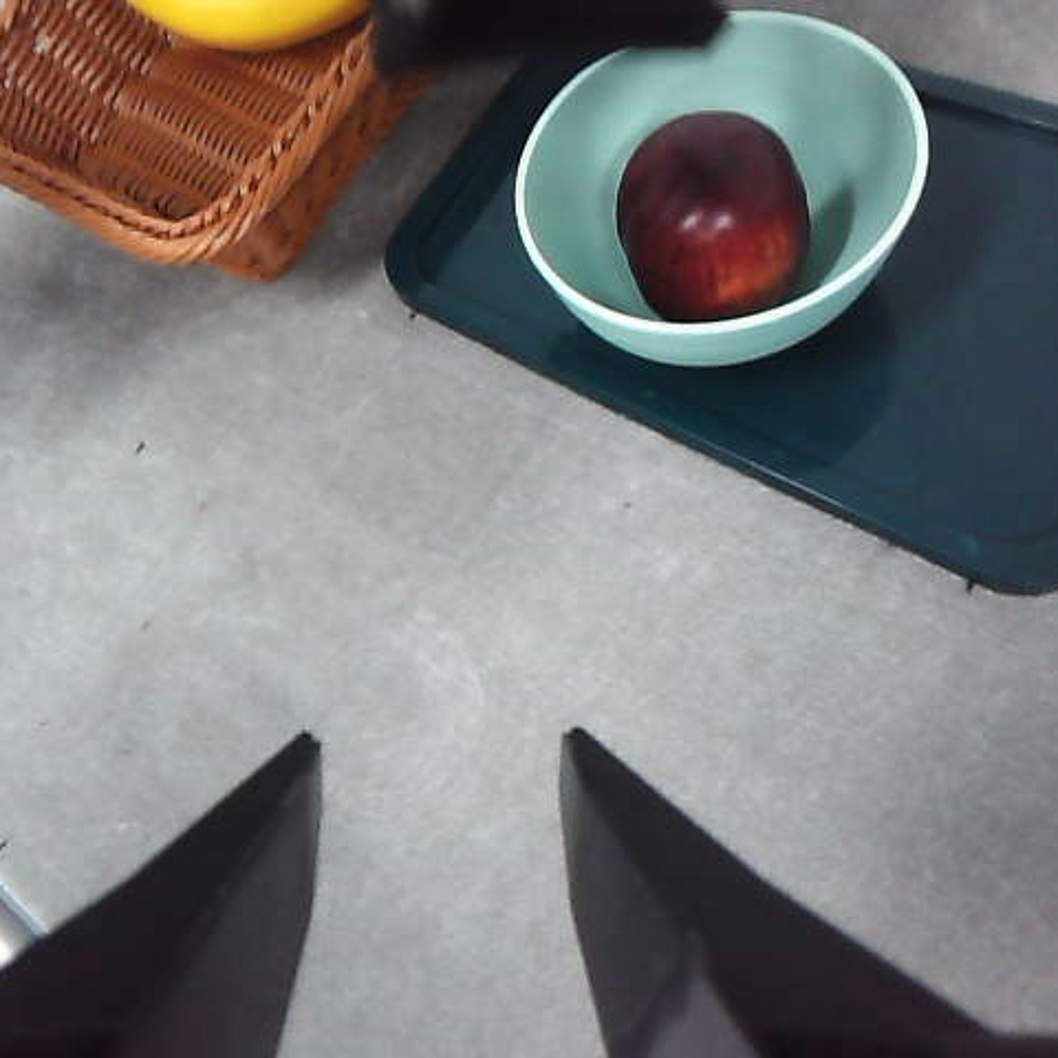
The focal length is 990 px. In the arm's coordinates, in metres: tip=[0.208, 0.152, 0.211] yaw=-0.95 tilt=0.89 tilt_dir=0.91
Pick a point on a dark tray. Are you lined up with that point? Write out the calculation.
Dark tray: at (951, 417)
Spot straight below the gripper: (652, 919)
Gap right in the image ≈ 0.106 m
Gap up in the image ≈ 0.141 m
Image right, in the arm's axes = (cos(yaw), sin(yaw)) = (cos(-0.95), sin(-0.95)) = (0.582, -0.813)
Image up, in the arm's axes = (-sin(yaw), cos(yaw)) = (0.813, 0.582)
Move = gap right × image right + gap up × image up = 0.106 × (0.582, -0.813) + 0.141 × (0.813, 0.582) = (0.176, -0.004) m
New position = tip + move = (0.208, 0.152) + (0.176, -0.004) = (0.384, 0.148) m
Distance to move = √(0.176² + (-0.004)²) = 0.176 m
Lined up (within 0.02 m)? 0.176 ≥ 0.02, so no
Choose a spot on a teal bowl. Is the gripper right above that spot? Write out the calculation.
Teal bowl: at (794, 71)
Spot straight below the gripper: (652, 919)
Gap right in the image ≈ 0.077 m
Gap up in the image ≈ 0.250 m
Image right, in the arm's axes = (cos(yaw), sin(yaw)) = (cos(-0.95), sin(-0.95)) = (0.582, -0.813)
Image up, in the arm's axes = (-sin(yaw), cos(yaw)) = (0.813, 0.582)
Move = gap right × image right + gap up × image up = 0.077 × (0.582, -0.813) + 0.250 × (0.813, 0.582) = (0.248, 0.083) m
New position = tip + move = (0.208, 0.152) + (0.248, 0.083) = (0.456, 0.235) m
Distance to move = √(0.248² + 0.083²) = 0.262 m
Lined up (within 0.02 m)? 0.262 ≥ 0.02, so no
